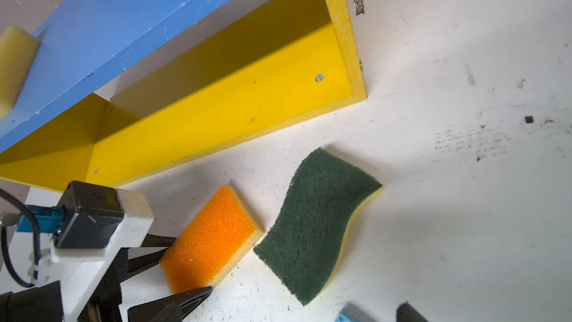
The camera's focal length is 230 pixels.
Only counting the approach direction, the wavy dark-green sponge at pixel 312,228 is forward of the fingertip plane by 9 centimetres.
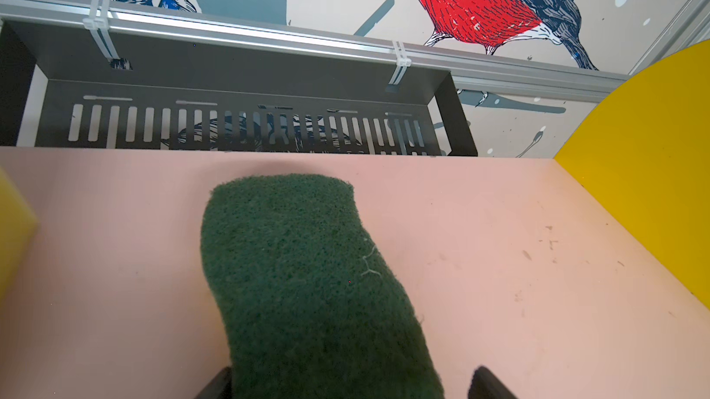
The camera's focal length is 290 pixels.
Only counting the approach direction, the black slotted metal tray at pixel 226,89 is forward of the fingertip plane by 27 centimetres.
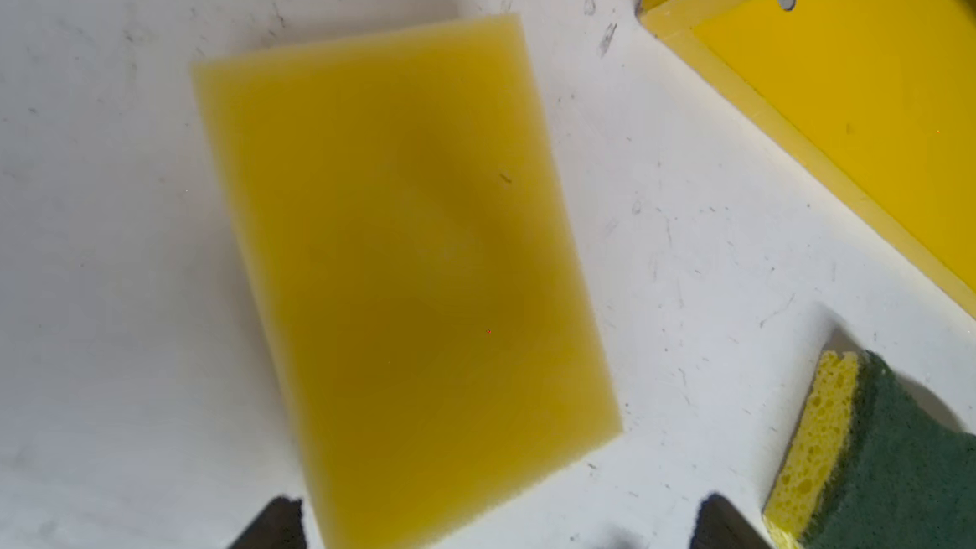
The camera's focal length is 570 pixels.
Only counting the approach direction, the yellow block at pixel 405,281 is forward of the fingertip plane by 3 centimetres.
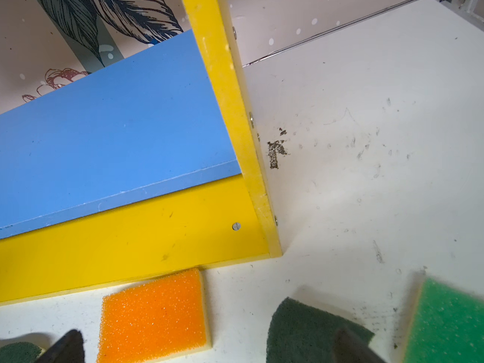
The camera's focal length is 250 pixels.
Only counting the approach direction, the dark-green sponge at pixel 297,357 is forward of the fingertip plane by 6 centimetres.
